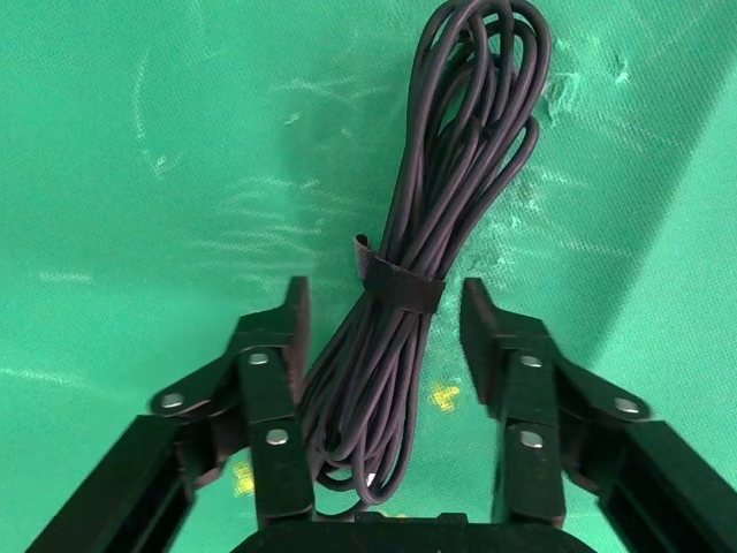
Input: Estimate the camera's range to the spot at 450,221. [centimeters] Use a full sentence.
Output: The spot at 450,221 sits 15.3 centimeters from the camera.
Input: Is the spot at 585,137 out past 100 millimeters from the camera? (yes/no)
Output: yes
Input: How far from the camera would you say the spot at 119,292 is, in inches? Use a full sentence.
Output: From the viewpoint of this photo, the spot at 119,292 is 7.1 inches away.
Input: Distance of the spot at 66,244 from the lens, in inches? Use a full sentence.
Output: The camera is separated from the spot at 66,244 by 6.9 inches.
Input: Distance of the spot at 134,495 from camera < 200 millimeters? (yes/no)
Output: yes
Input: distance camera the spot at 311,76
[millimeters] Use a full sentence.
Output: The z-distance from the camera to the spot at 311,76 is 164 millimeters.
